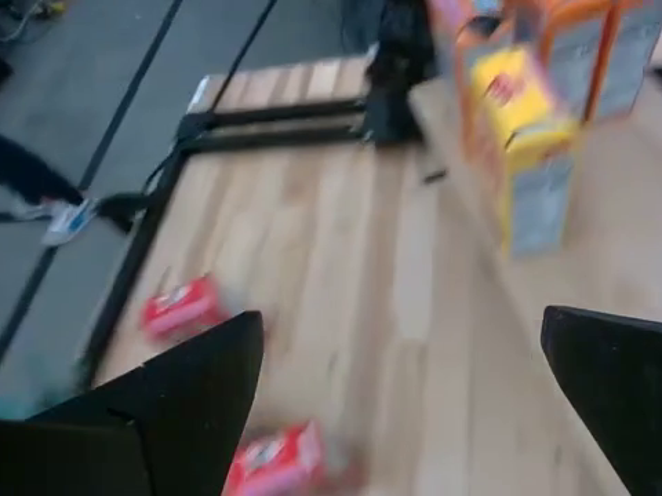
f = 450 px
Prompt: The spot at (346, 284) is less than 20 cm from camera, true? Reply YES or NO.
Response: NO

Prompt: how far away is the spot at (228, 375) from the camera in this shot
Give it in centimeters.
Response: roughly 9.1 cm

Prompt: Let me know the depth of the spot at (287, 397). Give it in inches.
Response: roughly 19.2 in

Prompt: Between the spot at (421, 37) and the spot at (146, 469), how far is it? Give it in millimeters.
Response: roughly 534 mm

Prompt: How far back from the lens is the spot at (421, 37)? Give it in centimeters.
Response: roughly 50.6 cm

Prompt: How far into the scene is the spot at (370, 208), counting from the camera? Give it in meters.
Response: roughly 0.593 m

